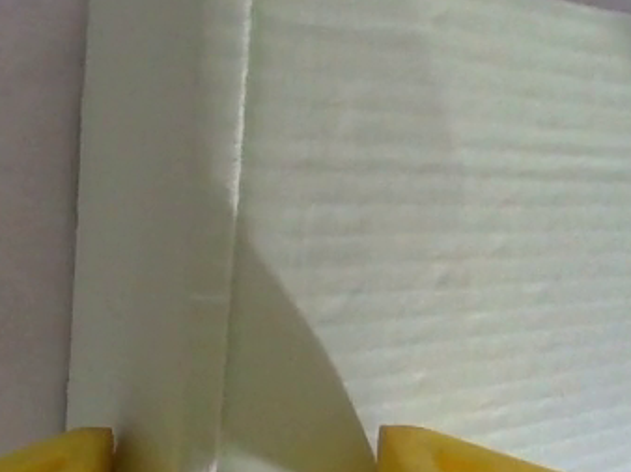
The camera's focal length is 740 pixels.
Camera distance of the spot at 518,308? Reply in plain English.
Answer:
Roughly 106 mm.
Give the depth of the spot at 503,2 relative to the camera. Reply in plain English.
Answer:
95 mm.
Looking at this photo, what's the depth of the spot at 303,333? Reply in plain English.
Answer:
It's about 85 mm away.
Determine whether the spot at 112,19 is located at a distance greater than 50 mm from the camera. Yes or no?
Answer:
Yes.
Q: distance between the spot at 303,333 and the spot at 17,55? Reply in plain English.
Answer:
Just about 57 mm.
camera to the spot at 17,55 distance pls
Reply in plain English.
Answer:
Its depth is about 100 mm.
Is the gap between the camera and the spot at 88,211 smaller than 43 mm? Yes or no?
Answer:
No.
